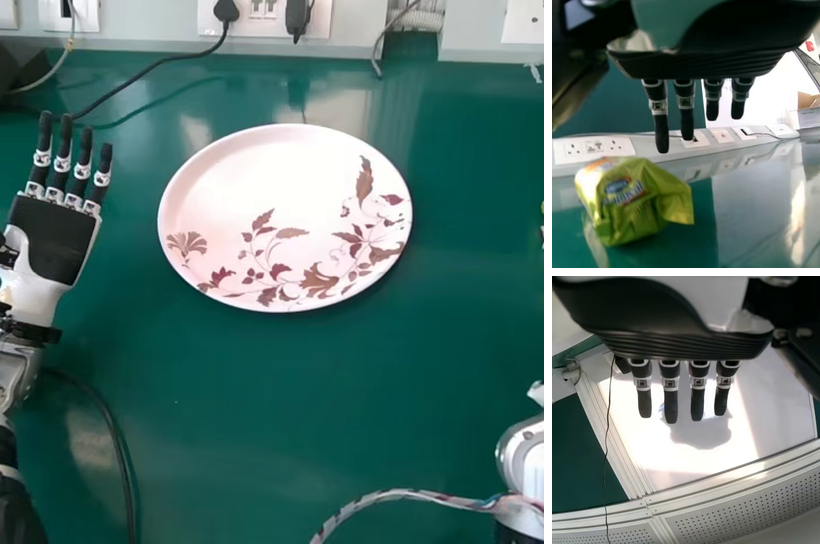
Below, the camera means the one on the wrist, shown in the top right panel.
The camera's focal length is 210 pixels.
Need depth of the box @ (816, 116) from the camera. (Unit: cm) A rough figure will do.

The depth is 101 cm.

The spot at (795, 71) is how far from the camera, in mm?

1353 mm or so.

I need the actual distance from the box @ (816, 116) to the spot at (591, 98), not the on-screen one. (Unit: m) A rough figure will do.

I'd say 1.08 m.

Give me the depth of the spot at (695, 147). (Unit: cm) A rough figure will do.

It's about 69 cm away.

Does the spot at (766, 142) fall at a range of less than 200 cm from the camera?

Yes

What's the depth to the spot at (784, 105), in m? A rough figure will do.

Roughly 1.24 m.

